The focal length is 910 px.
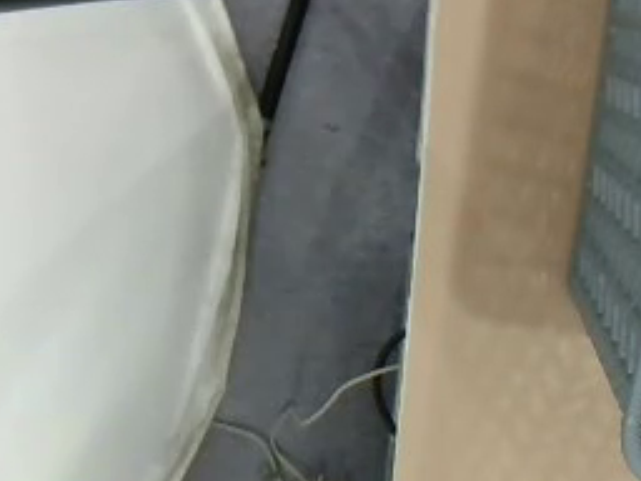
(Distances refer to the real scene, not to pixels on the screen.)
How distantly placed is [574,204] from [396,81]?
88.7cm

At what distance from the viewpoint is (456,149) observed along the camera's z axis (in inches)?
14.16

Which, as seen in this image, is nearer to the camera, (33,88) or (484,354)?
(484,354)

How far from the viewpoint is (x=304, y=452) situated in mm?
1372

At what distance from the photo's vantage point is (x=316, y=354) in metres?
1.338

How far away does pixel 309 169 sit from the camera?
1.263 meters

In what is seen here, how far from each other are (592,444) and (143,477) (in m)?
0.932

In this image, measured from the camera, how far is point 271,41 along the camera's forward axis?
1.222 metres

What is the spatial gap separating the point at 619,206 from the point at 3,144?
403mm

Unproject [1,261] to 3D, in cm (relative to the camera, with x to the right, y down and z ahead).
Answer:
(-20.2, 1.1, 55.2)

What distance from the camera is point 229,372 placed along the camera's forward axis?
134.4 cm

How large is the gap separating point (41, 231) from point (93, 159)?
0.373ft

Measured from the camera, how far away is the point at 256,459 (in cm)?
137.2

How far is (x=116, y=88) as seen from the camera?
30.46 inches

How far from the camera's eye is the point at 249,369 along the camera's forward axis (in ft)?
4.412

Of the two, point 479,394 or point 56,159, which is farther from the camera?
point 56,159

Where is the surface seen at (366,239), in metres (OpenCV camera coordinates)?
(0.066, -0.003, 1.289)

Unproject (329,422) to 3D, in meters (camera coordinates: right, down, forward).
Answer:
(0.014, 0.274, 1.359)

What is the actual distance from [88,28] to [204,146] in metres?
0.277

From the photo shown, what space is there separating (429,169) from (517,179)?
3.6cm
